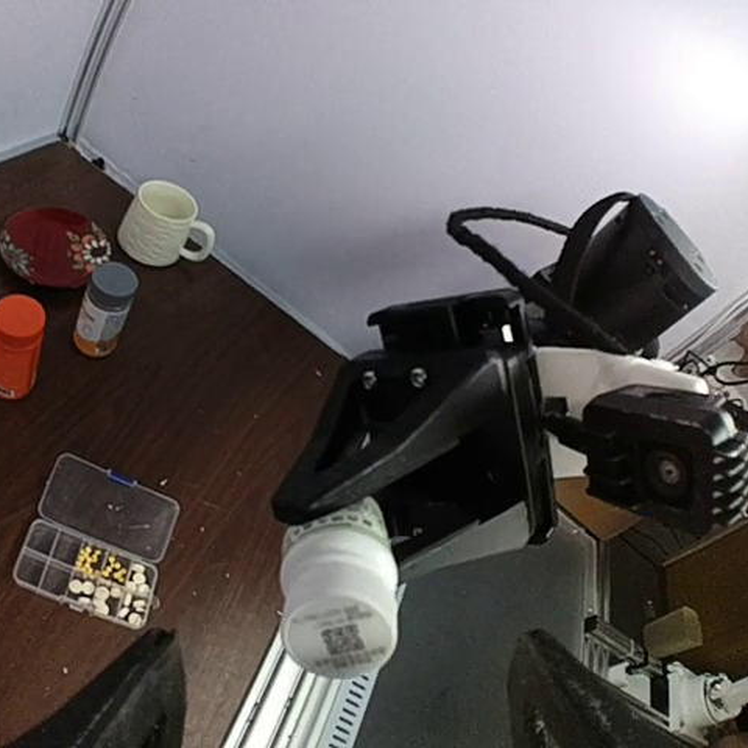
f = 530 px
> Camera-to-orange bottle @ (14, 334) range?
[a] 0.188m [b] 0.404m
b
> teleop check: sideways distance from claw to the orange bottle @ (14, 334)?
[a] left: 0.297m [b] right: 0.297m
a
